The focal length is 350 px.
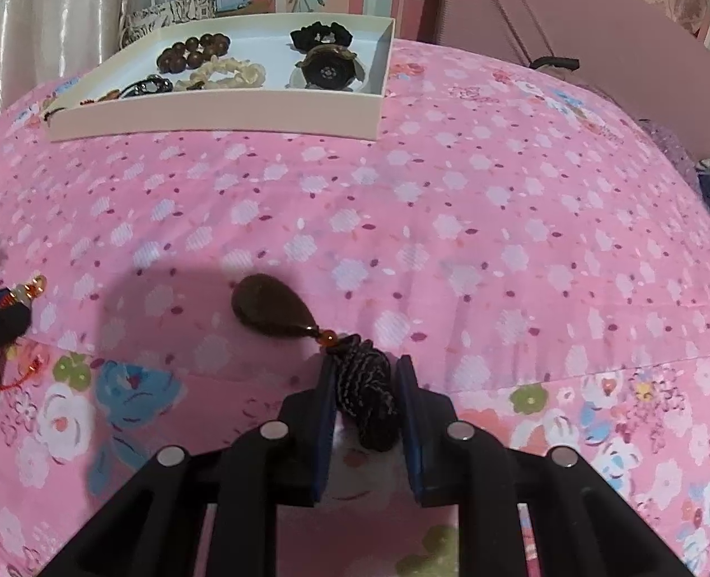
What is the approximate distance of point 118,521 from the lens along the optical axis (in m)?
0.043

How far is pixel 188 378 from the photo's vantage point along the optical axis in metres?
0.120

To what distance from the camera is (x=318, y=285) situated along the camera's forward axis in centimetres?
14.9

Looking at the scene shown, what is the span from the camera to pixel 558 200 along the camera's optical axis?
0.610ft

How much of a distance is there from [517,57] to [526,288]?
3.454 ft

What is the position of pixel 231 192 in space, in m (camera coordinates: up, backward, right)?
(0.053, -0.179, -0.069)

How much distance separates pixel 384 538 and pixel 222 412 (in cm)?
7.3

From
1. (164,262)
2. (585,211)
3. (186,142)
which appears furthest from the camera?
(186,142)

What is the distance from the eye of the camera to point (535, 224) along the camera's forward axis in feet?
0.568

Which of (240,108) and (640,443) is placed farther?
(240,108)

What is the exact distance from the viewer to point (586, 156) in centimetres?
22.1

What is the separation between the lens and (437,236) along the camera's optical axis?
0.166m

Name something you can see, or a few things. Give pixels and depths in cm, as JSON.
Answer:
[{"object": "brown teardrop pendant", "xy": [270, 307], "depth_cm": 13.7}]

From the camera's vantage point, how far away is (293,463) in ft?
0.226

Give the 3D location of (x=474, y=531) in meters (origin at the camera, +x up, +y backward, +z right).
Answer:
(-0.042, -0.046, 0.020)

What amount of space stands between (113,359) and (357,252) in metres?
0.122

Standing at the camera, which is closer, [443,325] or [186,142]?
[443,325]

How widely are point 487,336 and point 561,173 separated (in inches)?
5.95
